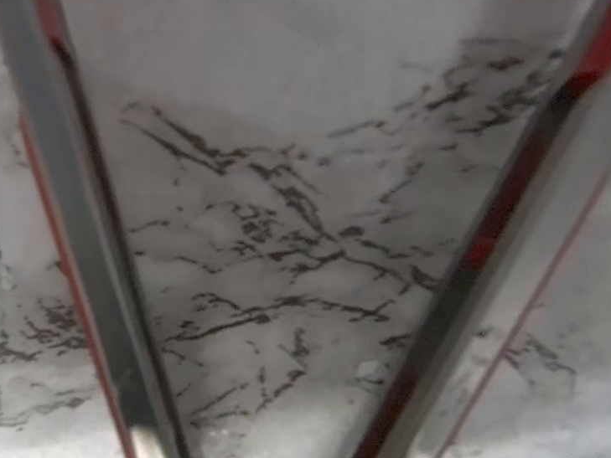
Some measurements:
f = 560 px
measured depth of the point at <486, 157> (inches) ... 4
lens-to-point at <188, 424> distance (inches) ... 4
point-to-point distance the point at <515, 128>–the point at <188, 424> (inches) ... 3
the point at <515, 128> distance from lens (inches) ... 4
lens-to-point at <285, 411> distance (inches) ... 5
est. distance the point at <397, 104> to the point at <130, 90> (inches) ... 2
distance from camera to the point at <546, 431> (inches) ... 5
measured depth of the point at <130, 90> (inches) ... 4
